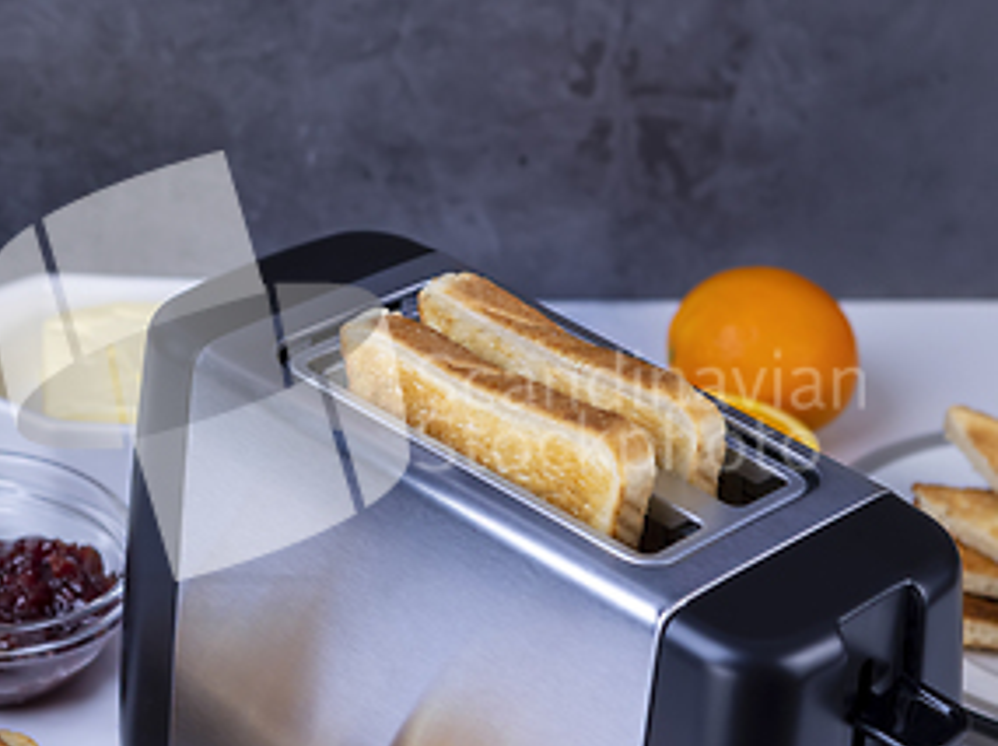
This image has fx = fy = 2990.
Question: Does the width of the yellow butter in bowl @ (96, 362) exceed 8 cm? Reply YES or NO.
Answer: NO

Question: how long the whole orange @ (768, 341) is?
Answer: ~7 cm

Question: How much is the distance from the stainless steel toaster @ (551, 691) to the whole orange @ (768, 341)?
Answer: ~35 cm

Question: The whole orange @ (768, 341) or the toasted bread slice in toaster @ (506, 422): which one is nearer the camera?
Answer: The toasted bread slice in toaster

